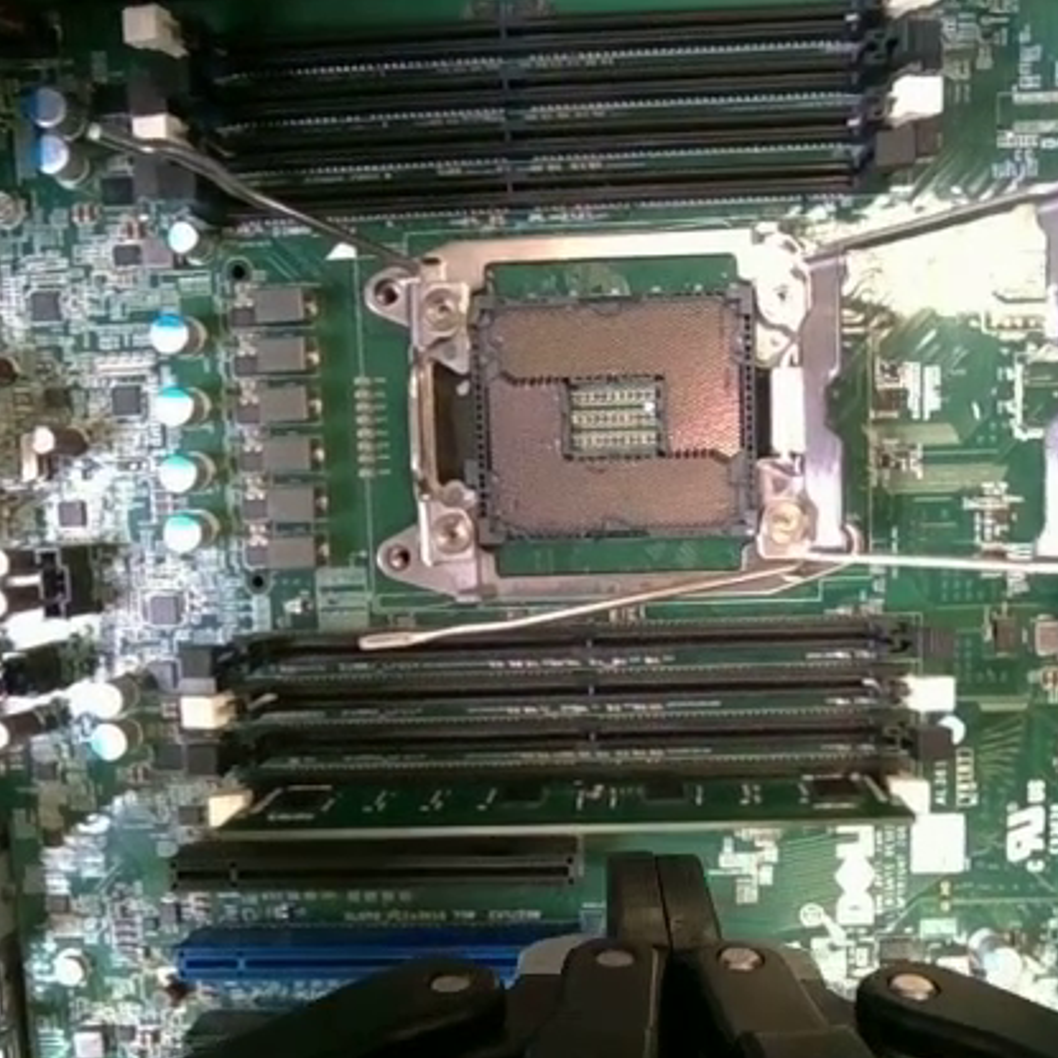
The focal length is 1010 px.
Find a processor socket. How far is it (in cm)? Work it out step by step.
Location: (608, 414)
Edges: (478, 422), (751, 414)
Size in pixels = √((751 - 478)² + (422 - 414)²) = 273 px
Real size ≈ 5.7 cm
Depth = focal length × real size / size in pixels = 1010 × 5.7 / 273 = 21.1 cm
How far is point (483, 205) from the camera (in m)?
0.209
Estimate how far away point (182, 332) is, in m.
0.208
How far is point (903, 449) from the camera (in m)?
0.213
